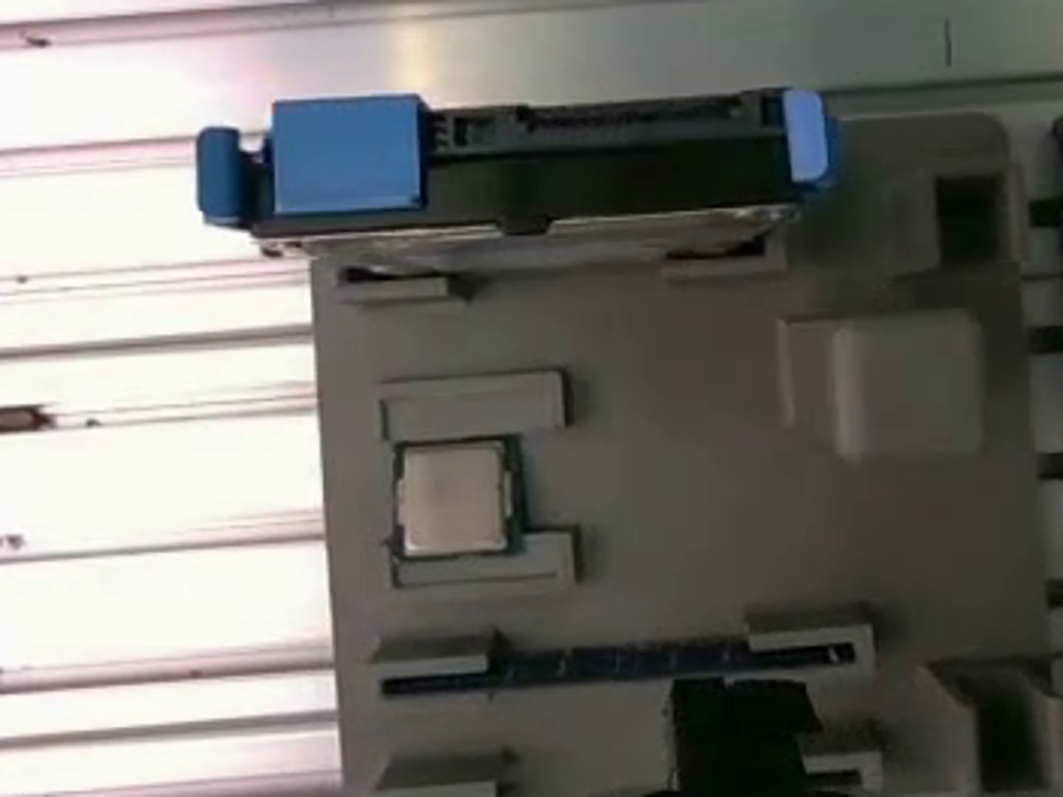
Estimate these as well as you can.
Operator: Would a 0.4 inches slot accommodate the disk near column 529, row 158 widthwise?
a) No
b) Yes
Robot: a) No
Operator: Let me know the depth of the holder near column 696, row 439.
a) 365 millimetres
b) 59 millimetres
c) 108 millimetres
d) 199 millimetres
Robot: a) 365 millimetres
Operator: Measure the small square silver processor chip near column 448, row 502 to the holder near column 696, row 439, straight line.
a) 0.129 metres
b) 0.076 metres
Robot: b) 0.076 metres
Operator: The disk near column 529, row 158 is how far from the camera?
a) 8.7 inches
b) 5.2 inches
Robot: a) 8.7 inches
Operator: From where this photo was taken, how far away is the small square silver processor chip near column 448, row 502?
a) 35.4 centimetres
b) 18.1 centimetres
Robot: a) 35.4 centimetres
